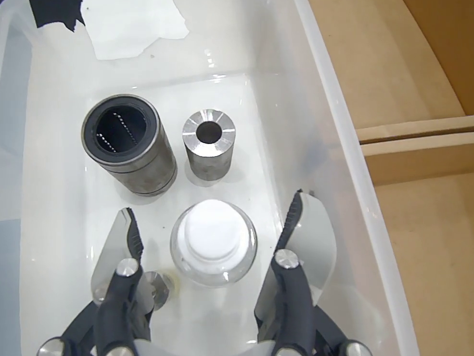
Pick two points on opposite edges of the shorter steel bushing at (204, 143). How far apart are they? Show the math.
Physical size: about 3.6 cm
Opposite edges: (183, 139), (233, 149)
Size in pixels = sqrt((233 - 183)^2 + (149 - 139)^2) = 51 px
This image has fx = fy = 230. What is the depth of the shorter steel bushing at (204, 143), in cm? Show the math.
Depth = focal length * physical size / size in pixels = 230 * 3.6 / 51 = 16.2 cm
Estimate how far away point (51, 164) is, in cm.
18.9
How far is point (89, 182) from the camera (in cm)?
20.9
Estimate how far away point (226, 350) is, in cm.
17.7
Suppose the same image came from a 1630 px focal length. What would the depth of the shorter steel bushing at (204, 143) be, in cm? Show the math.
Depth = focal length * physical size / size in pixels = 1630 * 3.6 / 51 = 115.1 cm
